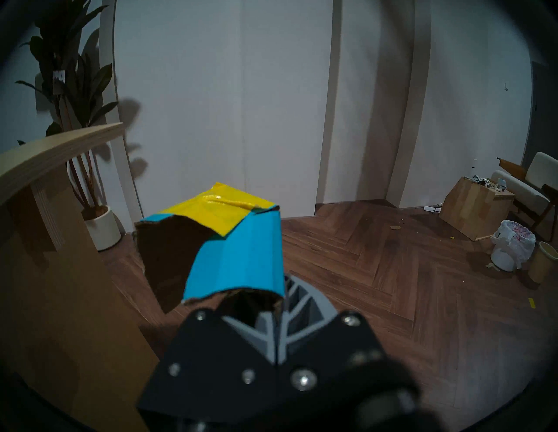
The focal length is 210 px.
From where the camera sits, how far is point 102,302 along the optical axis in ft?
1.05

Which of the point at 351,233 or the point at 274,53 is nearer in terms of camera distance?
the point at 274,53

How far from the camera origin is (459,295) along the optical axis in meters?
0.91

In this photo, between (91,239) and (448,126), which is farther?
(448,126)

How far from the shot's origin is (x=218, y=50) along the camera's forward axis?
1153mm

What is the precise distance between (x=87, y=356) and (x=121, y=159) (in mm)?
1346

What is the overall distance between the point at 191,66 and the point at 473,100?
225.3cm

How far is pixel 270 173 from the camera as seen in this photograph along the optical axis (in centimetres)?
140.1

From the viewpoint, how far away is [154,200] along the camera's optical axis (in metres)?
1.51

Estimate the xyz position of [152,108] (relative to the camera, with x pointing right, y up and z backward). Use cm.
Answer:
(-77.8, 67.4, -123.1)

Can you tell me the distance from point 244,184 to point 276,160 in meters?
0.35

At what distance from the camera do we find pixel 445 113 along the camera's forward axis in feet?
4.80

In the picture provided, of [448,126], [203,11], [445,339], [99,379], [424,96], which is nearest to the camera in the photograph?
[99,379]

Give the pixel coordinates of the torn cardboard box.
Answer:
[229, 240]

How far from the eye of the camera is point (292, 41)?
1.06 metres

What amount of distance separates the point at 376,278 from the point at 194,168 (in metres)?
1.33

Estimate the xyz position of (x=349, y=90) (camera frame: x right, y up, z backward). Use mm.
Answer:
(528, 902, -1433)

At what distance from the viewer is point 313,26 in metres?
1.04
